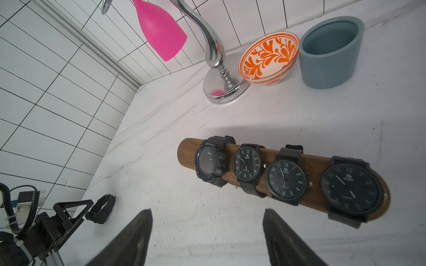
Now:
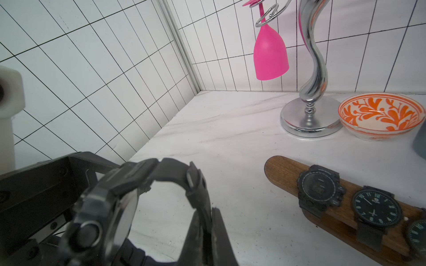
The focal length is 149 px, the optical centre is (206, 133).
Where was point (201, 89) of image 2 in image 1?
[140, 83]
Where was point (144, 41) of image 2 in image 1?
[44, 58]
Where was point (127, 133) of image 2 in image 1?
[74, 163]
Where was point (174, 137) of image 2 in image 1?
[122, 146]
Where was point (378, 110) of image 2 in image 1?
[274, 51]
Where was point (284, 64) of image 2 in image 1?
[180, 37]
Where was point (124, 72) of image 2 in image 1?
[35, 104]
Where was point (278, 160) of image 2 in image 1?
[185, 144]
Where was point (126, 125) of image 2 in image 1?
[69, 155]
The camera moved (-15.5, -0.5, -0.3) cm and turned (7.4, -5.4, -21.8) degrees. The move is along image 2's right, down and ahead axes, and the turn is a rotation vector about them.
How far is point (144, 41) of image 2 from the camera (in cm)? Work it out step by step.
In image 1: (44, 58)
Lens distortion: small, but non-square pixels can throw off triangulation
Depth ~ 65.5 cm
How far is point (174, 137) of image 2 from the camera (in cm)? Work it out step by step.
In image 1: (122, 146)
Lens distortion: small
With the camera's turn undone = (122, 146) rotated by (-7.4, 5.4, 21.8) degrees = (137, 136)
Shift in x = 137 - 174 = -37 px
Pixels from centre = 137 - 206 = -69 px
Depth = (focal length * move right - pixels from centre * move ahead) / shift = (149 * (-15.5) - (-69) * (-0.3)) / (-37) = (-2309.5 - 20.7) / (-37) = -2330.2 / (-37) = 63.0 cm
